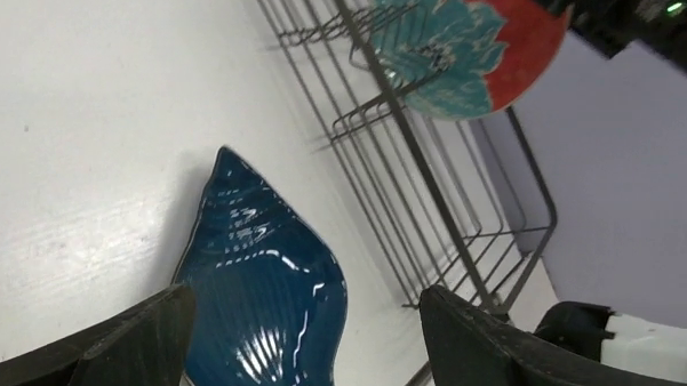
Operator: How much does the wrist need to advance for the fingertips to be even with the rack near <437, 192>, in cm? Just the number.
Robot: 19.0
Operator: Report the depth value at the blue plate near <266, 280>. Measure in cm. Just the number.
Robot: 34.4
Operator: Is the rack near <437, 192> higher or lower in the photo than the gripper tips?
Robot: higher
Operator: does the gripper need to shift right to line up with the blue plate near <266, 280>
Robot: no
